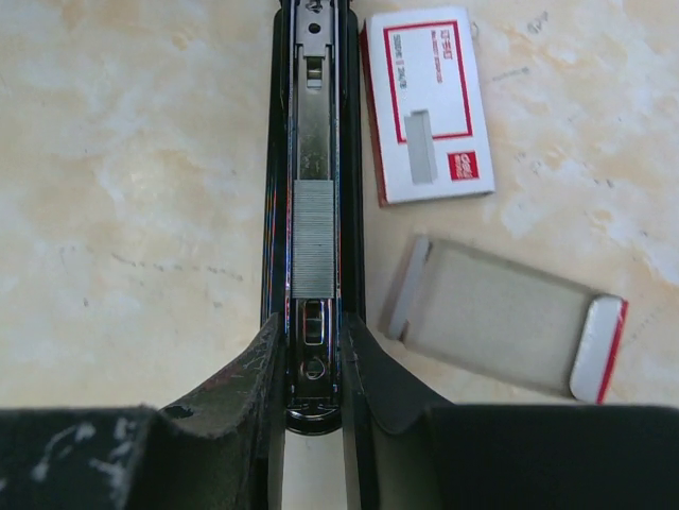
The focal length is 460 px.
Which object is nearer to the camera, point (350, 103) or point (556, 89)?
point (350, 103)

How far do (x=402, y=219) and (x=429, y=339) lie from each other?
44mm

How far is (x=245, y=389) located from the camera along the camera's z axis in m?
0.084

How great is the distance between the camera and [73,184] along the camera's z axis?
0.169 m

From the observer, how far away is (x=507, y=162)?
6.79 inches

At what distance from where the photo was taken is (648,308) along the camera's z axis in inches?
6.58

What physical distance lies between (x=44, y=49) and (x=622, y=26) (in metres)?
0.225

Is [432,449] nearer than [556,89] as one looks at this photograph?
Yes

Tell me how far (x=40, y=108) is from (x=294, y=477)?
0.545 feet

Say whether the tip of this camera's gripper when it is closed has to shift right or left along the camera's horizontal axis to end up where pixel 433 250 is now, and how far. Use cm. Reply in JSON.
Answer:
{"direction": "right", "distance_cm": 4.0}

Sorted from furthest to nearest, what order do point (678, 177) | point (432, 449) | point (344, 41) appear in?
point (678, 177) > point (344, 41) > point (432, 449)

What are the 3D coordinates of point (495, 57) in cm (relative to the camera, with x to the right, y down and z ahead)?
(6.0, -7.6, 17.7)

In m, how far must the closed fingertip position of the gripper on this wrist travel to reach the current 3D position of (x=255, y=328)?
0.028

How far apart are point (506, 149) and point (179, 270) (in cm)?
12.9

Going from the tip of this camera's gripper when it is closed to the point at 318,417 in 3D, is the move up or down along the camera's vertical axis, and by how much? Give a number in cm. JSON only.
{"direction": "down", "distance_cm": 2.3}

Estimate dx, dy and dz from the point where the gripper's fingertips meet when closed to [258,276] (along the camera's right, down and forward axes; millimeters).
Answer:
(-23, -14, 17)

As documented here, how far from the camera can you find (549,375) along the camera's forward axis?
162 mm

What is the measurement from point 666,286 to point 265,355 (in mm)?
151

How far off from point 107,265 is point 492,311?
0.461 ft

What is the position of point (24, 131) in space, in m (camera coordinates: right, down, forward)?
(-0.120, -0.047, 0.171)

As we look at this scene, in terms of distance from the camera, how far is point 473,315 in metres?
0.164

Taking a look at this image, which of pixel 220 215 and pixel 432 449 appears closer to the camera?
pixel 432 449

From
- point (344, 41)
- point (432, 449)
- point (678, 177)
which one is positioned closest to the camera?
point (432, 449)

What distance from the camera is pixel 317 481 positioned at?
15.8 cm

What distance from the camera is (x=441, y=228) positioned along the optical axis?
0.169 m

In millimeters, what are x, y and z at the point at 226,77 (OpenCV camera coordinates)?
(-43, -68, 174)

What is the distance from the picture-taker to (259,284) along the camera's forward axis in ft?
0.543
